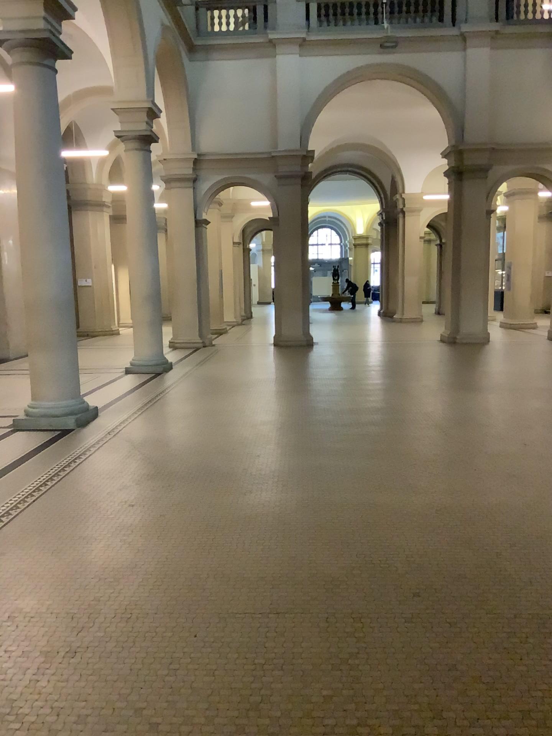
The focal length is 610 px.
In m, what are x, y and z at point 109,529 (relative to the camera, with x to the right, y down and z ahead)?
(-1.07, 1.10, 3.95)

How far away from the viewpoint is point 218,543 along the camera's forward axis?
3.70 metres

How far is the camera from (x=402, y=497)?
14.5 feet

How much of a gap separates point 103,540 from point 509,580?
7.71 feet

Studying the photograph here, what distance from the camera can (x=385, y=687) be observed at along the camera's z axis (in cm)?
236

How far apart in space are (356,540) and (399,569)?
44 centimetres

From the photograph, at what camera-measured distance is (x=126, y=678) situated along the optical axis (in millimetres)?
2447

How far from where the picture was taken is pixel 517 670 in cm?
244

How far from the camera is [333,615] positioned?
2.86m

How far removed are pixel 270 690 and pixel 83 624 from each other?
1002mm

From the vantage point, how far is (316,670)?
8.08ft

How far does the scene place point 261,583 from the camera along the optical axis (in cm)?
319

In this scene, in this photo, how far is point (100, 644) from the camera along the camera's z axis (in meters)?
2.68

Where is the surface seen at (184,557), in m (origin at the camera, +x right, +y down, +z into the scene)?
(-0.52, 1.14, 3.51)

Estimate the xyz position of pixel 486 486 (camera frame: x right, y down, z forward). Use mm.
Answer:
(1587, 947, 4590)
